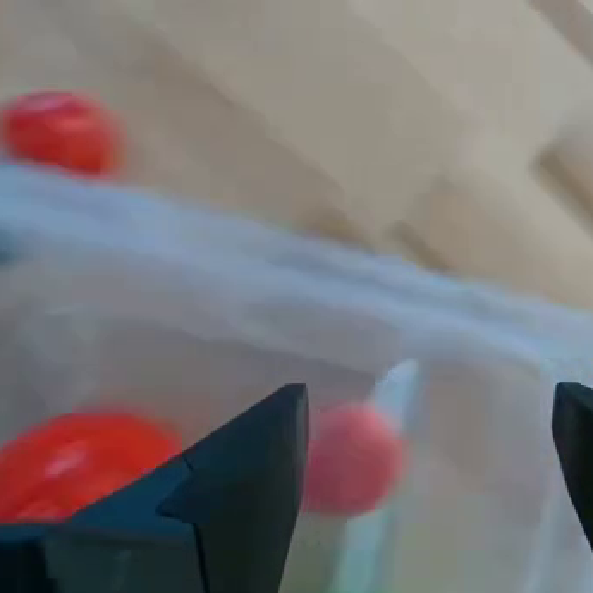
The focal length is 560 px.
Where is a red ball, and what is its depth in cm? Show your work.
Location: (55, 129)
Edges: (51, 165), (70, 93)
Span in pixels = sqrt((70 - 51)^2 + (165 - 93)^2) = 74 px
Actual span: about 1.9 cm
Distance = focal length * actual span / span in pixels = 560 * 1.9 / 74 = 14.4 cm
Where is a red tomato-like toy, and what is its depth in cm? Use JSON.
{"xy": [93, 447], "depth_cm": 12.4}
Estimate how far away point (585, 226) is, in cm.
18.9
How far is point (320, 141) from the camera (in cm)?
16.5
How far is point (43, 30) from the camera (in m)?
0.145
